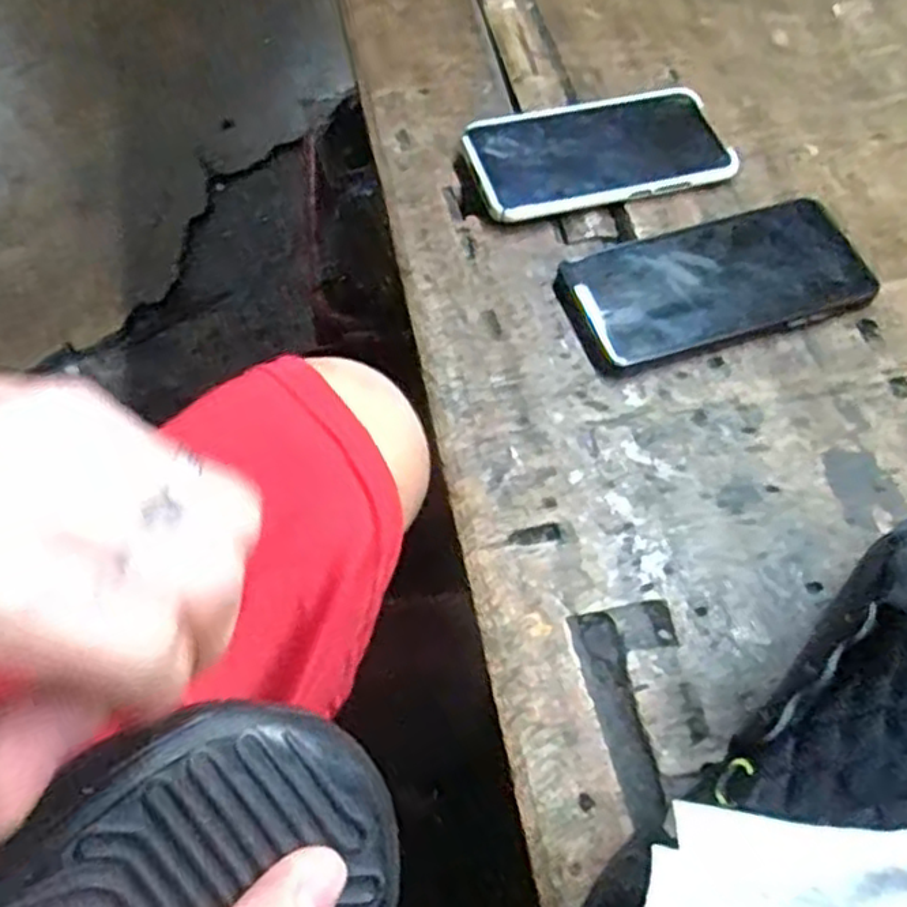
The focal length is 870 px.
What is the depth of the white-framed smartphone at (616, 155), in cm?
53.0
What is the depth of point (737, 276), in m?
0.485
